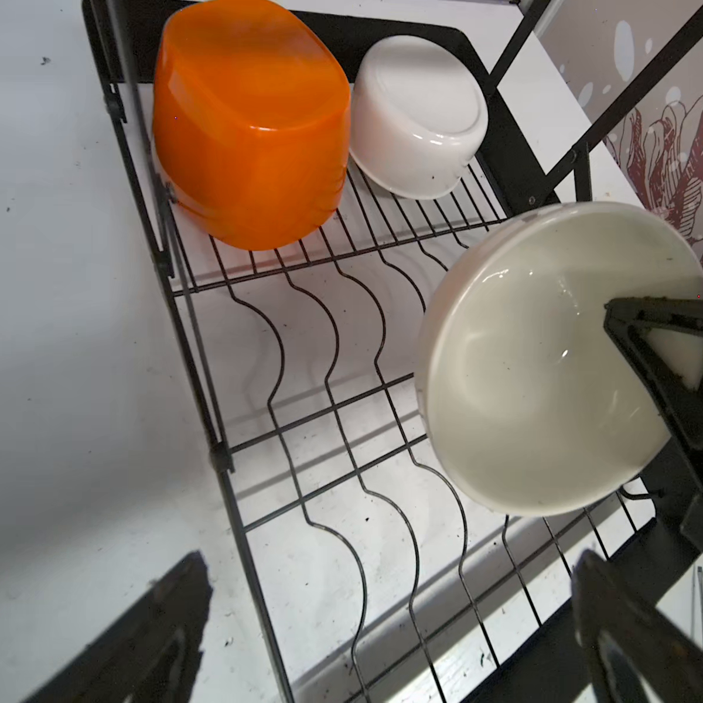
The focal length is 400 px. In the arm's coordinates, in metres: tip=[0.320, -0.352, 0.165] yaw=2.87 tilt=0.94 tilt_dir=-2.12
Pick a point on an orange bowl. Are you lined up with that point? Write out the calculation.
Orange bowl: at (252, 128)
Going straight down, the gripper lands at: (289, 549)
Gap right in the image ≈ -0.050 m
Gap up in the image ≈ 0.172 m
Image right, in the arm's axes = (cos(yaw), sin(yaw)) = (cos(2.87), sin(2.87)) = (-0.963, 0.268)
Image up, in the arm's axes = (-sin(yaw), cos(yaw)) = (-0.268, -0.963)
Move = gap right * image right + gap up * image up = -0.050 * (-0.963, 0.268) + 0.172 * (-0.268, -0.963) = (0.002, -0.179) m
Target = tip + move = (0.320, -0.352) + (0.002, -0.179) = (0.322, -0.531) m
Distance to move = sqrt(0.002^2 + (-0.179)^2) = 0.179 m
Lined up (within 0.02 m)? 0.179 >= 0.02, so no
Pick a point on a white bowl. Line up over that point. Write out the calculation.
White bowl: at (419, 116)
Going straight down, the gripper lands at: (289, 549)
Gap right in the image ≈ 0.050 m
Gap up in the image ≈ 0.250 m
Image right, in the arm's axes = (cos(yaw), sin(yaw)) = (cos(2.87), sin(2.87)) = (-0.963, 0.268)
Image up, in the arm's axes = (-sin(yaw), cos(yaw)) = (-0.268, -0.963)
Move = gap right * image right + gap up * image up = 0.050 * (-0.963, 0.268) + 0.250 * (-0.268, -0.963) = (-0.115, -0.227) m
Target = tip + move = (0.320, -0.352) + (-0.115, -0.227) = (0.205, -0.579) m
Distance to move = sqrt((-0.115)^2 + (-0.227)^2) = 0.254 m
Lined up already (within 0.02 m)? 0.254 >= 0.02, so no
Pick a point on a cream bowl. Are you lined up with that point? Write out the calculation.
Cream bowl: at (529, 365)
Going straight down, the gripper lands at: (289, 549)
Gap right in the image ≈ 0.090 m
Gap up in the image ≈ 0.077 m
Image right, in the arm's axes = (cos(yaw), sin(yaw)) = (cos(2.87), sin(2.87)) = (-0.963, 0.268)
Image up, in the arm's axes = (-sin(yaw), cos(yaw)) = (-0.268, -0.963)
Move = gap right * image right + gap up * image up = 0.090 * (-0.963, 0.268) + 0.077 * (-0.268, -0.963) = (-0.107, -0.050) m
Target = tip + move = (0.320, -0.352) + (-0.107, -0.050) = (0.213, -0.402) m
Distance to move = sqrt((-0.107)^2 + (-0.050)^2) = 0.118 m
Lined up (within 0.02 m)? 0.118 >= 0.02, so no
